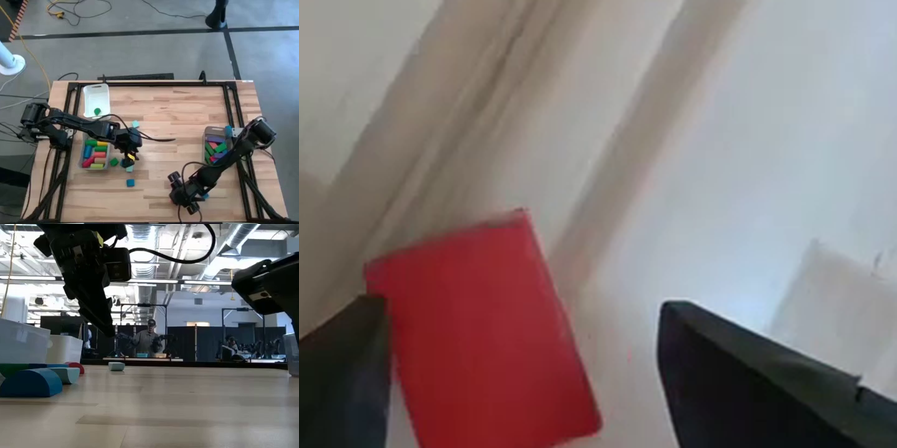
the spot at [463, 292] camera range = 11.6 centimetres
the red block seen at [482, 344] distance to camera = 11.5 centimetres
sensor-to-spot at [735, 292] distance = 14.2 centimetres
lens-to-spot at [358, 249] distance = 13.1 centimetres
distance from the red block seen at [482, 344] to the spot at [735, 292] = 5.2 centimetres
the spot at [694, 78] or the spot at [491, 338] in front = The spot at [491, 338]
the spot at [378, 175] depth (from camera) = 13.3 centimetres
estimated depth of the spot at [484, 433] = 11.4 centimetres
